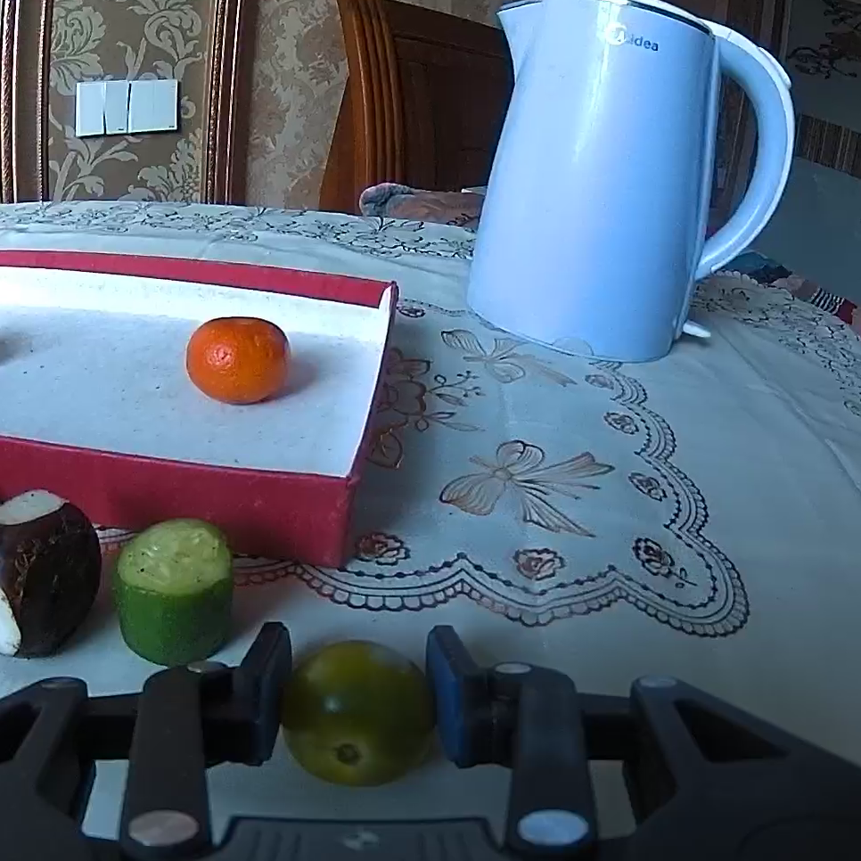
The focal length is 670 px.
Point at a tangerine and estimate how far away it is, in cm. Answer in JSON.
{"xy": [238, 358], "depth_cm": 25.9}
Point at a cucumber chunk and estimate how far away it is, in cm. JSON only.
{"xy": [176, 590], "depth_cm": 15.1}
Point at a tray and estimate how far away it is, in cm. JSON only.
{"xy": [200, 483], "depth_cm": 18.2}
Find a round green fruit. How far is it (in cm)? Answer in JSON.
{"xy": [356, 710], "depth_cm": 11.7}
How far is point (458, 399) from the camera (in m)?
0.301
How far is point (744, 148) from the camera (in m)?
2.105
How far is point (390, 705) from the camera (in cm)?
11.9
